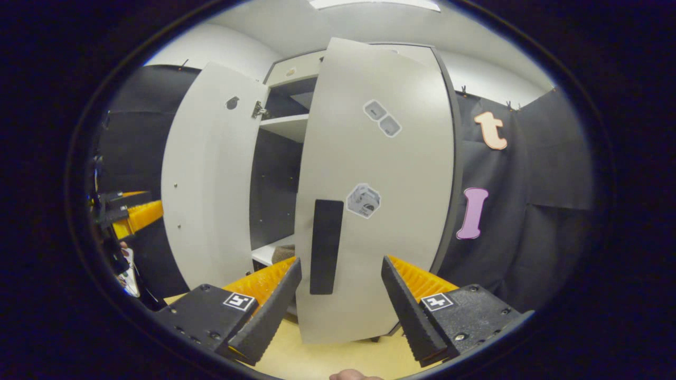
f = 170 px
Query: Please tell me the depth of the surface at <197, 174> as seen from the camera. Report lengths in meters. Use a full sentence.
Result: In this image, the depth of the surface at <197, 174> is roughly 0.276 m.
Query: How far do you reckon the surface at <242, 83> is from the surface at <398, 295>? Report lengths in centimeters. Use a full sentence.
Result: The actual distance between the surface at <242, 83> and the surface at <398, 295> is close to 57.9 cm.
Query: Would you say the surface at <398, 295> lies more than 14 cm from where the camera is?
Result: No.
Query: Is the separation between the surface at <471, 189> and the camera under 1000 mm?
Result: Yes.
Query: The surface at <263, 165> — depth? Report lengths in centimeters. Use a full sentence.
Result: The surface at <263, 165> appears at a camera distance of 48.3 cm.
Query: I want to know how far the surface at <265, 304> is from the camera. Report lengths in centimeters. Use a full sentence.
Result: Looking through the camera, the surface at <265, 304> is about 6.9 cm away.
